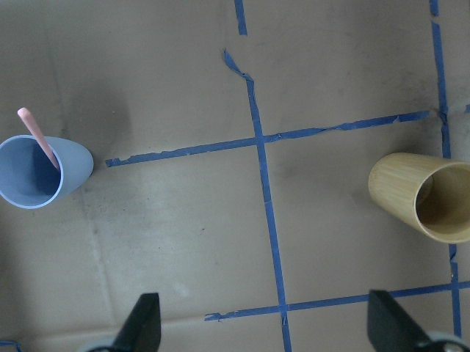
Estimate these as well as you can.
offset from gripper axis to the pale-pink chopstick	20.1 centimeters left, then 9.9 centimeters up
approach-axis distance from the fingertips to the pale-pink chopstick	15.3 centimeters
